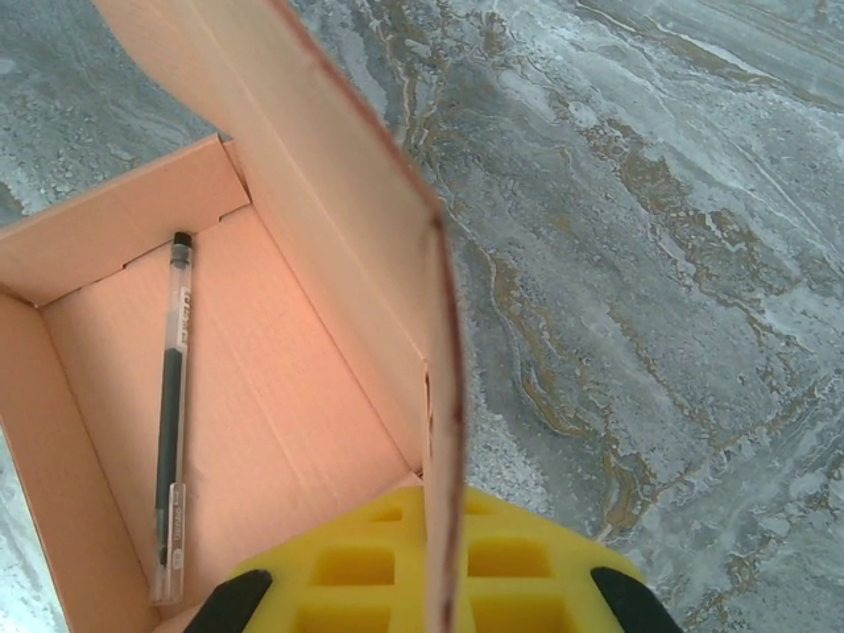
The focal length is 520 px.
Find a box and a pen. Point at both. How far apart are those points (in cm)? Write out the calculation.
Box: at (326, 379), depth ~ 20.8 cm
Pen: at (168, 580), depth ~ 18.1 cm
Offset across the image ~ 8.6 cm
Depth offset = 20.8 - 18.1 = 2.7 cm
Straight-line distance = sqrt(offset across the image**2 + depth offset**2) = sqrt(8.6**2 + 2.7**2) = 9.0 cm
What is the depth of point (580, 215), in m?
0.244
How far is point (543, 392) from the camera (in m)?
0.215
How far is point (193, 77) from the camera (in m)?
0.175
